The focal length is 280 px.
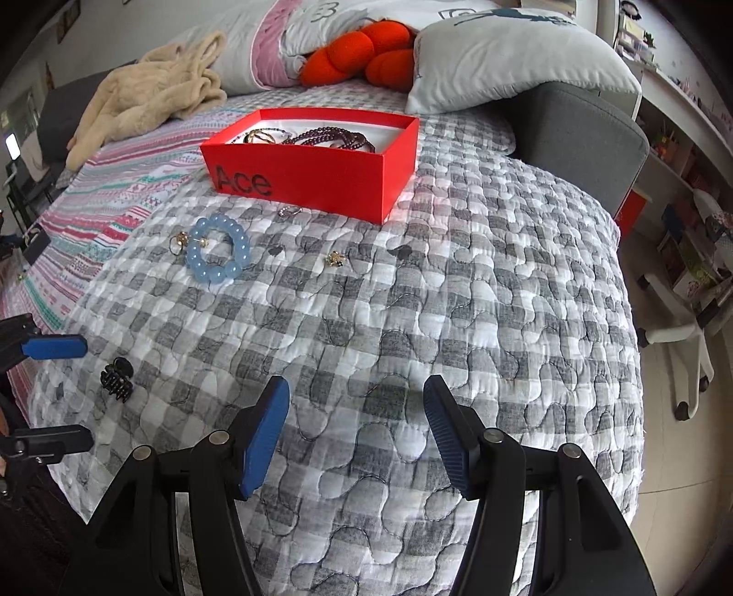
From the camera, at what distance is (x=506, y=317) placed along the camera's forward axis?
150 millimetres

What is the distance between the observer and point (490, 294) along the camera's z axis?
0.162 meters

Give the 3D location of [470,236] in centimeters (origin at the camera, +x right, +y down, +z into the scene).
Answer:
(8.3, -5.5, 19.3)

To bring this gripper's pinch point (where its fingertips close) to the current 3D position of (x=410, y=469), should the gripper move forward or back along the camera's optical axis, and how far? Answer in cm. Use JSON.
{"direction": "back", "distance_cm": 2.3}

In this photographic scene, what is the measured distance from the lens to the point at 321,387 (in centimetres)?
13.1

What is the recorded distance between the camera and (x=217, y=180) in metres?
0.229

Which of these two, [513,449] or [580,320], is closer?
[513,449]

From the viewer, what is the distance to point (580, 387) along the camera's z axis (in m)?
0.123

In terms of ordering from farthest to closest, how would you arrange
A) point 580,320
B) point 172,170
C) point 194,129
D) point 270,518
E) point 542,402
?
point 194,129 > point 172,170 > point 580,320 > point 542,402 > point 270,518

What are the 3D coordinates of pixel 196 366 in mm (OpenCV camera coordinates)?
(-90, 31, 137)

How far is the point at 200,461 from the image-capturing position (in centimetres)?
6.2

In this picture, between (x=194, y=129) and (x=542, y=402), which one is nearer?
(x=542, y=402)

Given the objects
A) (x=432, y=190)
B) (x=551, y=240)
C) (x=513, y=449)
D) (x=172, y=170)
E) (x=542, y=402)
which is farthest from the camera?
(x=172, y=170)

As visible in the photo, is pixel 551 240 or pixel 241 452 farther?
pixel 551 240

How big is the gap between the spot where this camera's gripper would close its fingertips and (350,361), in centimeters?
1.5

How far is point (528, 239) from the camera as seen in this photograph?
0.622ft

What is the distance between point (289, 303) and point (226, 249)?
0.079m

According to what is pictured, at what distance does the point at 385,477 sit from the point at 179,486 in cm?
8.2

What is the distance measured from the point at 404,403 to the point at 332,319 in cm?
5.9

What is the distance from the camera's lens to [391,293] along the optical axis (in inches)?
6.38

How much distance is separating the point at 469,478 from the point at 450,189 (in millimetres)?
231

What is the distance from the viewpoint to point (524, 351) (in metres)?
0.137

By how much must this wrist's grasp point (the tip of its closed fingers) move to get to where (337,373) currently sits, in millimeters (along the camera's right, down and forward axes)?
(-11, -5, 6)

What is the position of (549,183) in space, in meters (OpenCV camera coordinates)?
(0.218, -0.144, 0.243)

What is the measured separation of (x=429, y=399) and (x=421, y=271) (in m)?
0.089

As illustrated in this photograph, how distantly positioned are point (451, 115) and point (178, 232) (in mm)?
457

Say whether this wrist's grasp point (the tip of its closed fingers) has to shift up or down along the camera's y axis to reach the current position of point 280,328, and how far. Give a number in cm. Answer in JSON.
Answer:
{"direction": "up", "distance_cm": 2.6}
